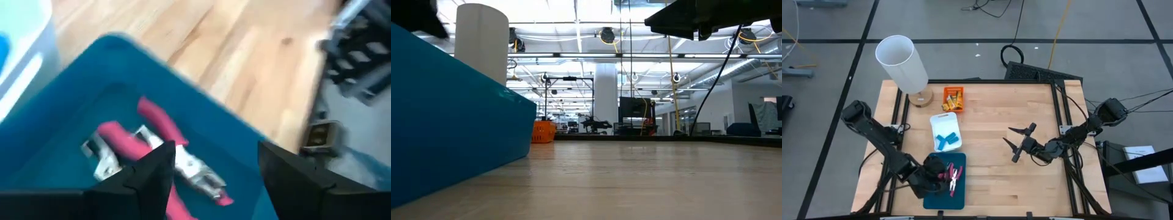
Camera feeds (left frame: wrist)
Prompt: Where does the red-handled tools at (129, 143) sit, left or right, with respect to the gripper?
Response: Looks like left.

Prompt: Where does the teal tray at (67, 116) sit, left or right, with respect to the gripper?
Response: Looks like left.

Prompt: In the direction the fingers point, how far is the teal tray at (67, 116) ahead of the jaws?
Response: Around 8.7 centimeters to go.

